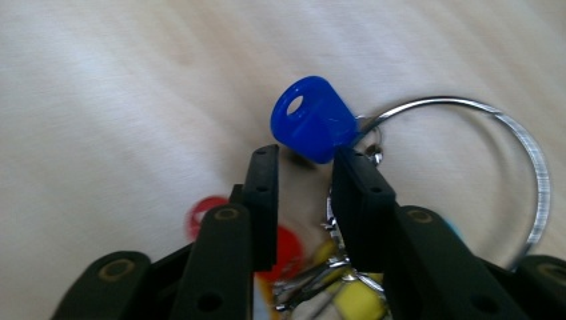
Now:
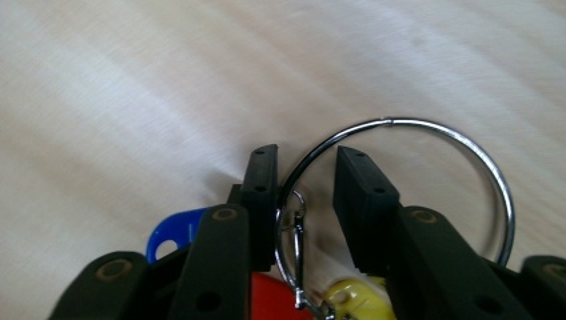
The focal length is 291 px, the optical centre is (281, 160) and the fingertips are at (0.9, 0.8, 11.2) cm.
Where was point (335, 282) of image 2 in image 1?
[323, 239]
